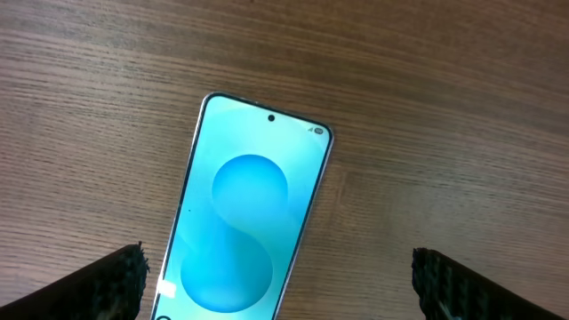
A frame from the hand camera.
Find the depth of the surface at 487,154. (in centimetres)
18.3 centimetres.
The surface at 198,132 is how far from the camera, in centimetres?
15.0 centimetres.
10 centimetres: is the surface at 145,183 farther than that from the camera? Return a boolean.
True
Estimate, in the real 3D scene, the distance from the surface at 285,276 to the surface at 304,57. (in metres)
0.128 metres.
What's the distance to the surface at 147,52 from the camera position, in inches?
5.7 inches.
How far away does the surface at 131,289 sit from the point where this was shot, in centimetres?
8.8 centimetres.
